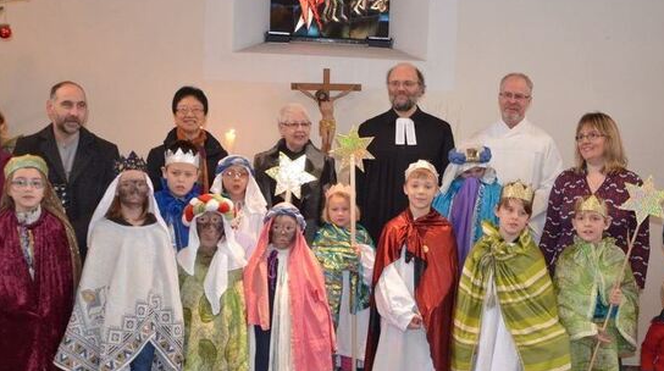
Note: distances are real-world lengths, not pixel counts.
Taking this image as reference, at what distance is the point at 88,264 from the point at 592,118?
9.97 ft

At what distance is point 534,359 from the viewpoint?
4507 mm

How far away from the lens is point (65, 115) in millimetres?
5130

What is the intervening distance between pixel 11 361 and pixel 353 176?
2181mm

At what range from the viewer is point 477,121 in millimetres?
7484

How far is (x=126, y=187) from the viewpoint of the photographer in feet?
15.0

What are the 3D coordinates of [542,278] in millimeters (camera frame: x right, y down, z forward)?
(1176, 522, 4560)

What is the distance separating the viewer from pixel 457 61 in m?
7.47

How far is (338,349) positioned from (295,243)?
95 centimetres

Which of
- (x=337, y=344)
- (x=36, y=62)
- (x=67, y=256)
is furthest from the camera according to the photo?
(x=36, y=62)

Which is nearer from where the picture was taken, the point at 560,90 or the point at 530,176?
the point at 530,176

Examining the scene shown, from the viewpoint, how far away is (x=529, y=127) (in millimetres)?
5790

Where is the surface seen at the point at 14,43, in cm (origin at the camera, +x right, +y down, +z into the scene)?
(-279, -125, 727)

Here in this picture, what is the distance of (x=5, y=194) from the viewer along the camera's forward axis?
4.48 m

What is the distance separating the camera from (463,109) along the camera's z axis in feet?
24.6

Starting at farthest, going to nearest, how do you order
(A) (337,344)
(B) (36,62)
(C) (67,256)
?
(B) (36,62) → (A) (337,344) → (C) (67,256)

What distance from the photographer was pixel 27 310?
14.4 ft

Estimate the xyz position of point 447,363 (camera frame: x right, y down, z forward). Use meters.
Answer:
(0.68, 1.04, 4.78)

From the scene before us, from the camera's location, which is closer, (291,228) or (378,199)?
(291,228)

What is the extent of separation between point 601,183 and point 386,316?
1.51 meters

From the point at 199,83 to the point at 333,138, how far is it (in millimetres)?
1306

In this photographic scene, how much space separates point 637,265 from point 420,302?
1332 millimetres
